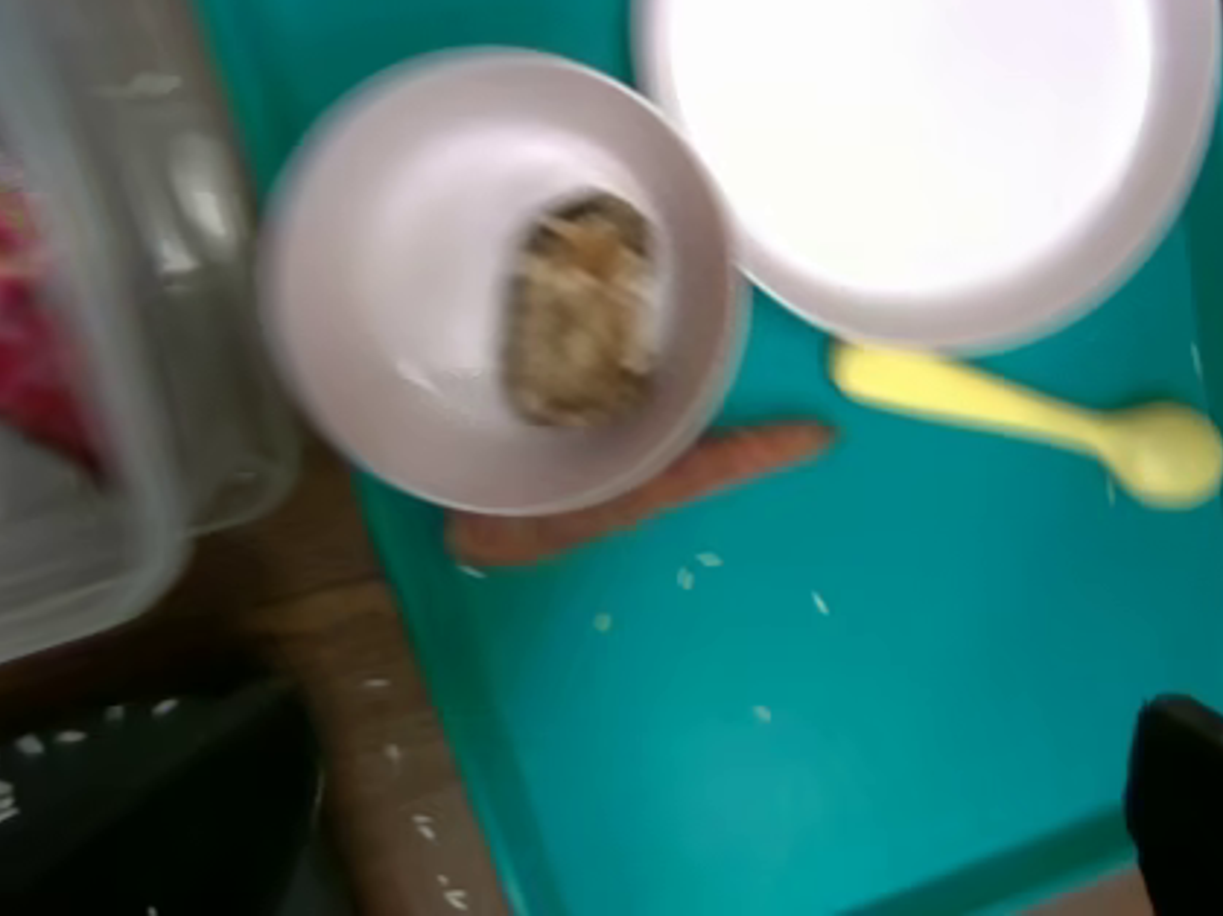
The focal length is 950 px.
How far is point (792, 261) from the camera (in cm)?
30.1
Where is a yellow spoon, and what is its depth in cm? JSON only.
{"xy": [1154, 444], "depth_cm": 33.5}
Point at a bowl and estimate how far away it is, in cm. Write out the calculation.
Position in the image: (480, 138)
Edge pixels: (261, 281), (739, 281)
Size in the image = 739 - 261 = 478 px
Physical size ≈ 12.1 cm
Depth = focal length * physical size / size in the image = 950 * 12.1 / 478 = 24.0 cm
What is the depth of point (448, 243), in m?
0.271
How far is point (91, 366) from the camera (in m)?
0.253
